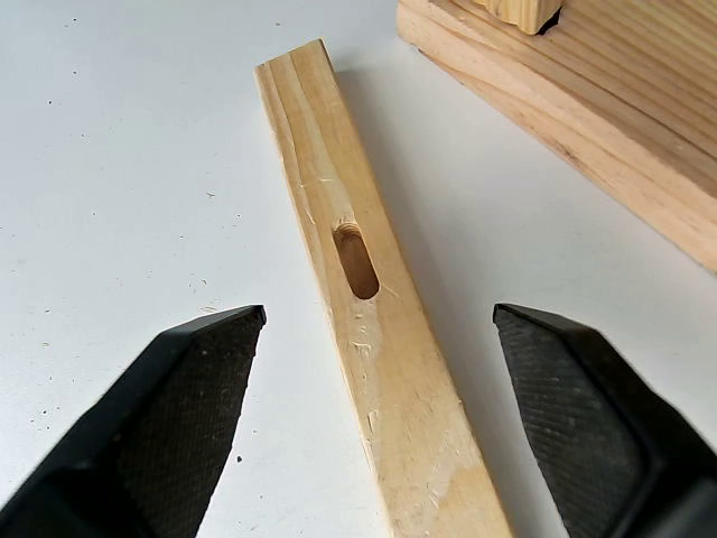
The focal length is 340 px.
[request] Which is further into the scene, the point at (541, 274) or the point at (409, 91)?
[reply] point at (409, 91)
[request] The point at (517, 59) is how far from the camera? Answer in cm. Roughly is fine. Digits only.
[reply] 16
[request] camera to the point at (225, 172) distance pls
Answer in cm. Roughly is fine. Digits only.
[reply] 18
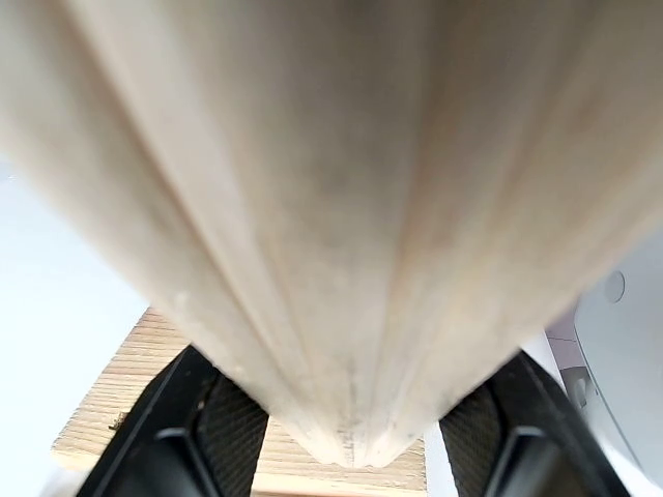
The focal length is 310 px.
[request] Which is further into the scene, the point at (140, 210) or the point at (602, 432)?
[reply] point at (602, 432)
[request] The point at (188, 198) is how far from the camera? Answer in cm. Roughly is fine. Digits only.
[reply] 5
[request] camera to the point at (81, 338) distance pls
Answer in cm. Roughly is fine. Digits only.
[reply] 31
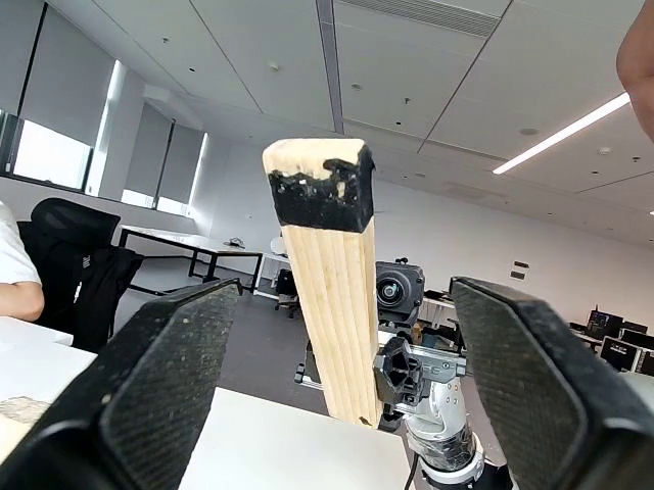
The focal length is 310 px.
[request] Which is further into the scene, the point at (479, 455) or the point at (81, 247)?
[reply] point at (81, 247)
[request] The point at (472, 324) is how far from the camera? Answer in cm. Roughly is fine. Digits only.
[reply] 9
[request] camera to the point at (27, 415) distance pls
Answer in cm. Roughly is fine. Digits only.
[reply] 43
